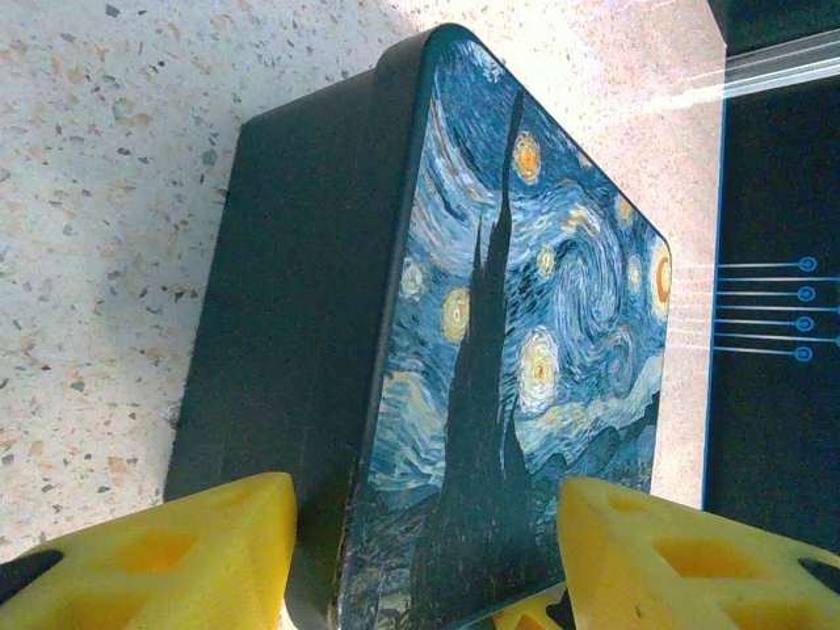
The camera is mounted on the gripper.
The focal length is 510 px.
distance from fingertips to the painted tin box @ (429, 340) ... 3.0 cm
